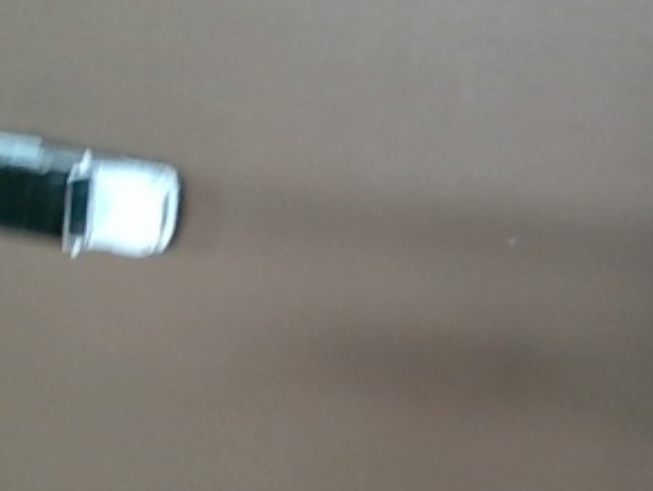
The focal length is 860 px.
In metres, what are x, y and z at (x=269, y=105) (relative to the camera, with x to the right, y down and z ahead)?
(-0.033, -0.084, 0.524)

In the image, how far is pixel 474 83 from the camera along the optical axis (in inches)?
19.75

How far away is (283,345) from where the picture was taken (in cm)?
55.4

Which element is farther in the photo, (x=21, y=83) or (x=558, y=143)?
(x=21, y=83)

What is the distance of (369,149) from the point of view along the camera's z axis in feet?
1.705

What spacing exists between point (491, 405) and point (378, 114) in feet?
0.645

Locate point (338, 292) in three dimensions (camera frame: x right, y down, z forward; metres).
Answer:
(0.009, 0.029, 0.541)

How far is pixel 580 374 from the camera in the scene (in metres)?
0.528

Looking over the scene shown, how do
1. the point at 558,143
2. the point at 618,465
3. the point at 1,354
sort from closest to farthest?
1. the point at 558,143
2. the point at 618,465
3. the point at 1,354

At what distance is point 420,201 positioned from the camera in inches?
20.51

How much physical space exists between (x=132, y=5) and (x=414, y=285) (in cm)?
23.7

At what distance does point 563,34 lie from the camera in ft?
1.600

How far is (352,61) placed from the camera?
51.0 centimetres

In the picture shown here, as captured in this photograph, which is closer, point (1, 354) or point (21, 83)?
point (21, 83)

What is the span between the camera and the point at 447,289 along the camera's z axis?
20.86 inches

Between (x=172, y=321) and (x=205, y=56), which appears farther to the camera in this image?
(x=172, y=321)

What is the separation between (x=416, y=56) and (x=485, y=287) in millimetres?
146

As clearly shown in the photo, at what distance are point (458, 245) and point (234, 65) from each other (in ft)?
0.566

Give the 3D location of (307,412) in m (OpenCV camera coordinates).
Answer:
(-0.011, 0.107, 0.561)

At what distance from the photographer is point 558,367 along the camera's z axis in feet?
1.736

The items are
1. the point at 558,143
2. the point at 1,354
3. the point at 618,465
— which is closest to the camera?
the point at 558,143

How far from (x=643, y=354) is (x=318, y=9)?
28.9 cm

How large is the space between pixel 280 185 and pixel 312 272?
0.057m
